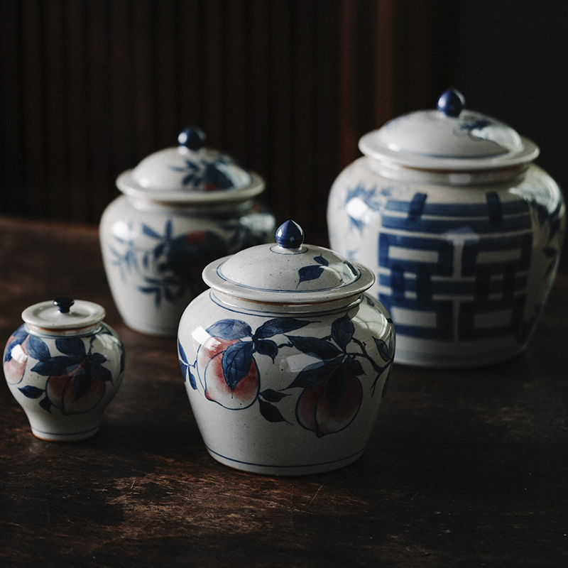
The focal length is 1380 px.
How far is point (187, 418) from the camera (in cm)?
120.5
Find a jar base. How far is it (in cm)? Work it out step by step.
Location: (287, 466)
Edges: (210, 455), (356, 459)
Apparent size = √((356 - 210)² + (459 - 455)²) = 146 px
Physical size ≈ 11.7 cm
Distance from the camera = focal length × physical size / apparent size = 1380 × 11.7 / 146 = 110.6 cm
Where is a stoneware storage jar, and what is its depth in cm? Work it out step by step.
Location: (451, 232)
Edges: (414, 113), (491, 362)
Apparent size = √((491 - 414)² + (362 - 113)²) = 261 px
Physical size ≈ 24.4 cm
Distance from the camera = focal length × physical size / apparent size = 1380 × 24.4 / 261 = 129.0 cm
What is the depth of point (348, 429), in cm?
109.9
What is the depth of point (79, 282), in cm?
154.4
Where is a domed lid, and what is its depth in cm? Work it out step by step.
Location: (449, 140)
Edges: (362, 137), (537, 147)
Apparent size = √((537 - 362)² + (147 - 137)²) = 175 px
Physical size ≈ 16.3 cm
Distance from the camera = focal length × physical size / apparent size = 1380 × 16.3 / 175 = 128.5 cm
